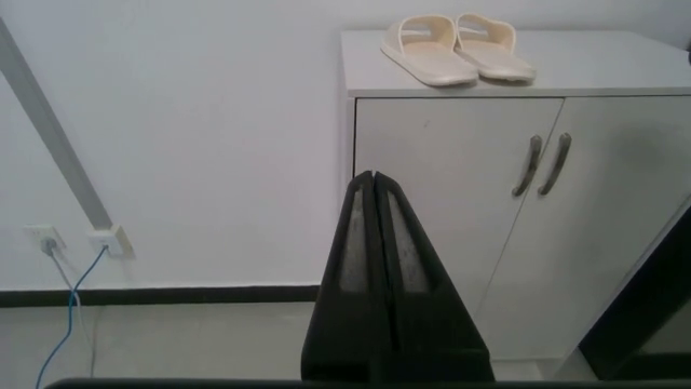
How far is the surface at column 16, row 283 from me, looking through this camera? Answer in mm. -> It's 821 mm away.
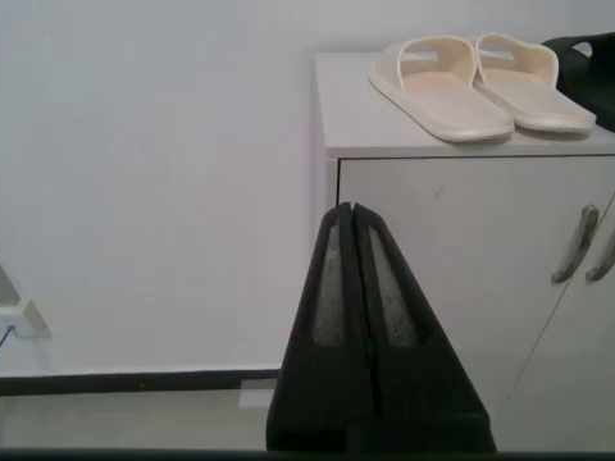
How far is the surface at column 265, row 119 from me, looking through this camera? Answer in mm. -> It's 522 mm away.
